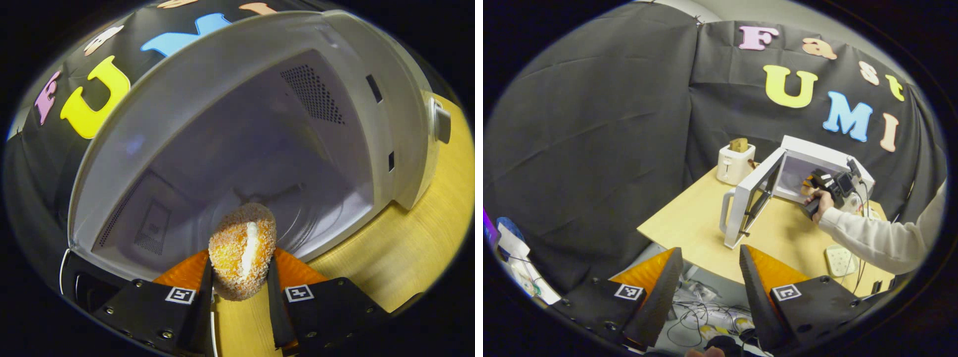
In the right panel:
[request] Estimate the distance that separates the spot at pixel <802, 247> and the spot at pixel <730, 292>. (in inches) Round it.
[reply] About 37in, straight-line.
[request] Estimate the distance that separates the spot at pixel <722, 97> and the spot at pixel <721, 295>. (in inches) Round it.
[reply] About 68in, straight-line.
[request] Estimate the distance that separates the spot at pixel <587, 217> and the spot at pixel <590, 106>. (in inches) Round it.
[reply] About 27in, straight-line.
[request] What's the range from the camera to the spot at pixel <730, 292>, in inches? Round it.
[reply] That's 39in.
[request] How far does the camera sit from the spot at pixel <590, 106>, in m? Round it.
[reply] 0.46m or so.
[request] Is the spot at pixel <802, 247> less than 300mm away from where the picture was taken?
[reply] no
